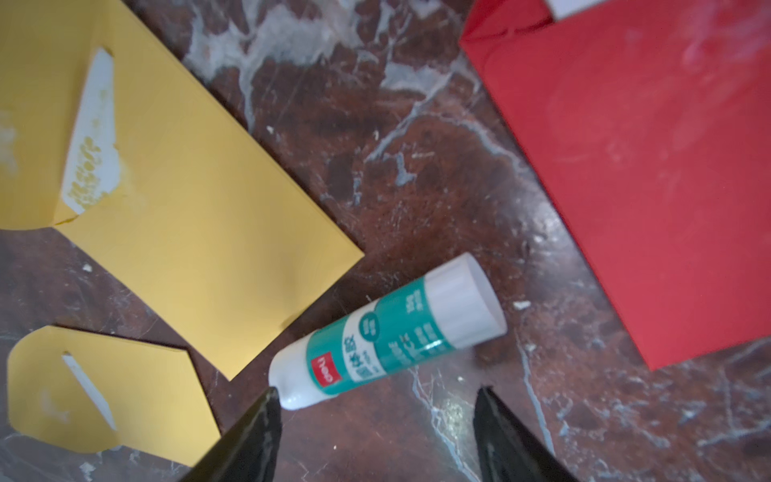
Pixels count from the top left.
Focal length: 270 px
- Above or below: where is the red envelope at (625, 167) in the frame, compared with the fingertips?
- above
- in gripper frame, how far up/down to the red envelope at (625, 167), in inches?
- 2.9 in up
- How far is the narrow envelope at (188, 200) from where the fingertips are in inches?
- 3.9 in
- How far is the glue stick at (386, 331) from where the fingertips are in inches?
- 1.1 in
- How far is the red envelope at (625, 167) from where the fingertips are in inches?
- 3.8 in
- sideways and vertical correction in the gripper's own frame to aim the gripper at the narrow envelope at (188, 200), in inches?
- 2.9 in to the left, 2.1 in up
